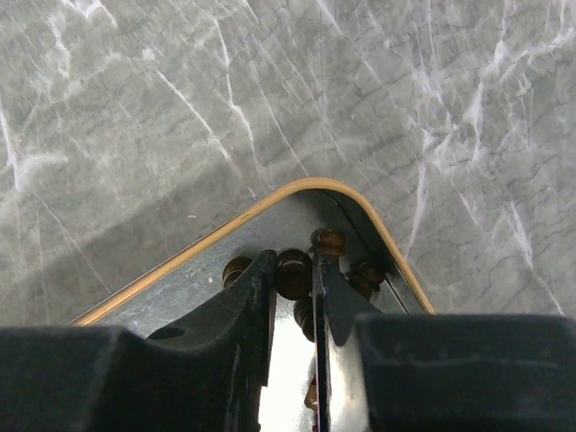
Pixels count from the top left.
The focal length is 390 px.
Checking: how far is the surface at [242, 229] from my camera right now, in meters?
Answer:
0.170
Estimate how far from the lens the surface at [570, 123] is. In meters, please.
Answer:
0.175
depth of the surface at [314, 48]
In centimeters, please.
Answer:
17.0
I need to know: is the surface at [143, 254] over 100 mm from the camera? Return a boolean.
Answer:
true
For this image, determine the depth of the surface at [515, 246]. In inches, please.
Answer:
6.9
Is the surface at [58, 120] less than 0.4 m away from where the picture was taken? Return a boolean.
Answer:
true
